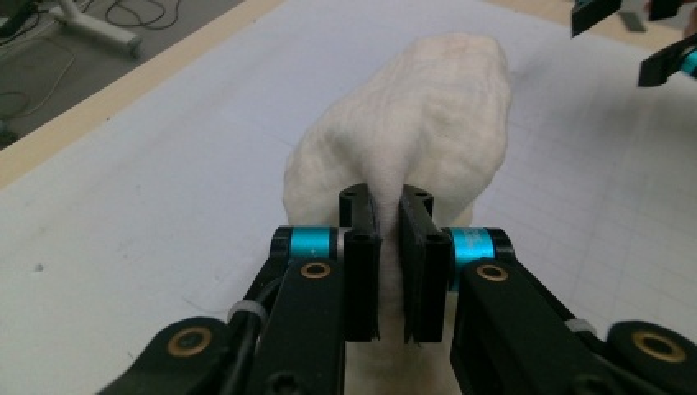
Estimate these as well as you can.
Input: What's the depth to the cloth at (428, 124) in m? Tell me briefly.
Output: Roughly 0.125 m.
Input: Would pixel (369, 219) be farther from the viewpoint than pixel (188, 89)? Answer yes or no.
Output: No
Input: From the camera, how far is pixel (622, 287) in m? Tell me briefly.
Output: The depth is 0.237 m.
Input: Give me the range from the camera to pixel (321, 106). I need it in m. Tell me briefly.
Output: Roughly 0.341 m from the viewpoint.
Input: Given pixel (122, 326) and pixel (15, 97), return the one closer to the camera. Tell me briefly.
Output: Pixel (122, 326), by the look of it.
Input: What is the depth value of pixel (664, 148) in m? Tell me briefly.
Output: 0.308 m.
